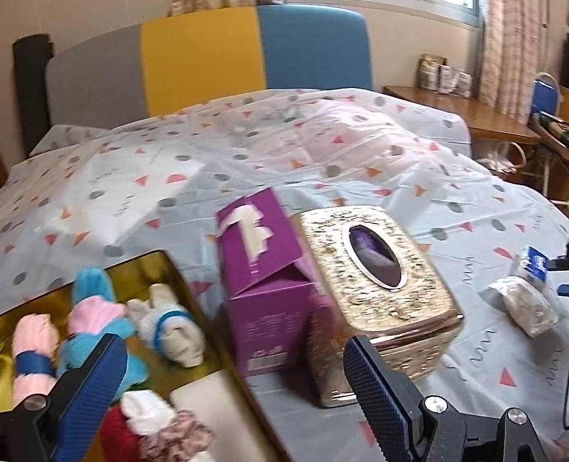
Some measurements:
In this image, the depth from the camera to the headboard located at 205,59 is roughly 87.3 centimetres.
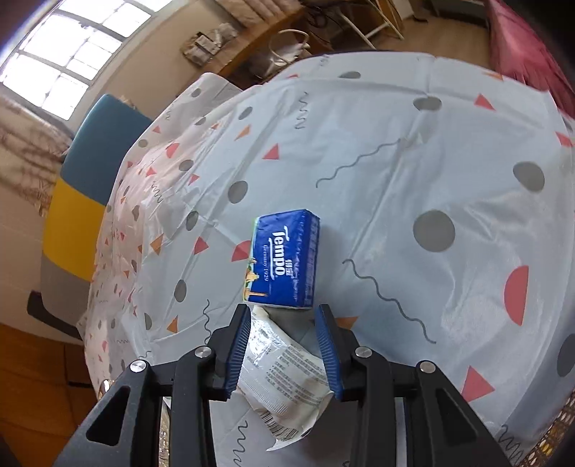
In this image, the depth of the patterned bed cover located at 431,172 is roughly 13.4 centimetres.
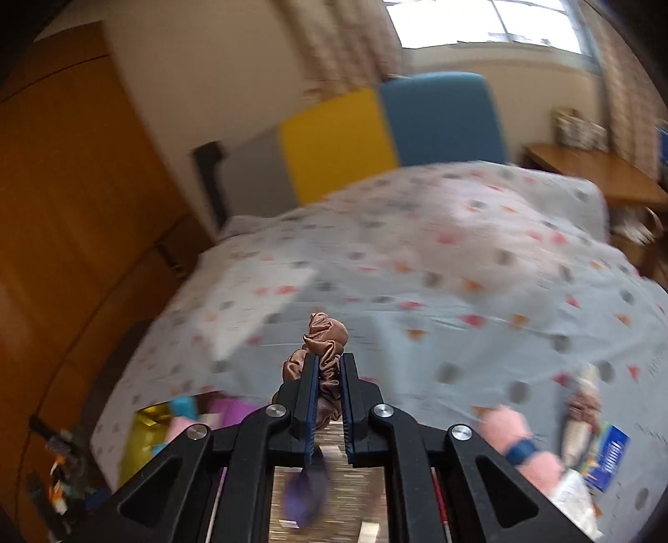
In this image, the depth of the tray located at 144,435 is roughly 37.4 centimetres.
